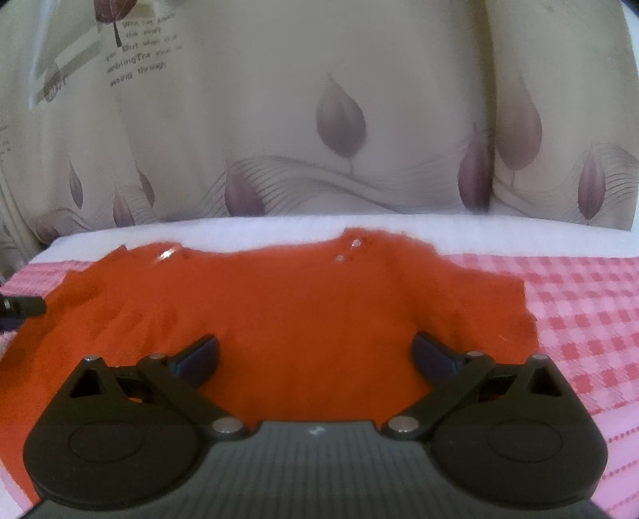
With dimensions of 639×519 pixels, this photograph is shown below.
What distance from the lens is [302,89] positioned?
0.27 meters

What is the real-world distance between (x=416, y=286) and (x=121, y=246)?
0.977ft

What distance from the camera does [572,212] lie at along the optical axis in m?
0.24

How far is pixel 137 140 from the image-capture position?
32.3 centimetres

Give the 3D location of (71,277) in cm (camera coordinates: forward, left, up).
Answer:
(24.6, 27.7, -0.8)

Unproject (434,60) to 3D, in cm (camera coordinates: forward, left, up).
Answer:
(21.8, -10.8, 19.9)

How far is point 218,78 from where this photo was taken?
270mm

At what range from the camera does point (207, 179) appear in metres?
0.34

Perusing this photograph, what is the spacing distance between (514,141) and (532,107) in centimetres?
4.0

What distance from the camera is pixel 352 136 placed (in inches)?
11.22

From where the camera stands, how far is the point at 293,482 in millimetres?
42

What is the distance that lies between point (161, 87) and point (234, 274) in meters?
0.26

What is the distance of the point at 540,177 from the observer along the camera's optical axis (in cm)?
22.4

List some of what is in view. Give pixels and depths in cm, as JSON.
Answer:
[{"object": "leaf-patterned curtain", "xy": [339, 120], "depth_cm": 27.8}, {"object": "orange garment", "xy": [299, 304], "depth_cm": 18.3}]

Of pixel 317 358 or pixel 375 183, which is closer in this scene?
pixel 317 358

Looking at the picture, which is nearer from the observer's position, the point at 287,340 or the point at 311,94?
the point at 287,340

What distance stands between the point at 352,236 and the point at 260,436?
21.8 cm

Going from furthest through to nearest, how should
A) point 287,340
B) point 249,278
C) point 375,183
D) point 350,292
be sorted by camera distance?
point 375,183, point 249,278, point 350,292, point 287,340
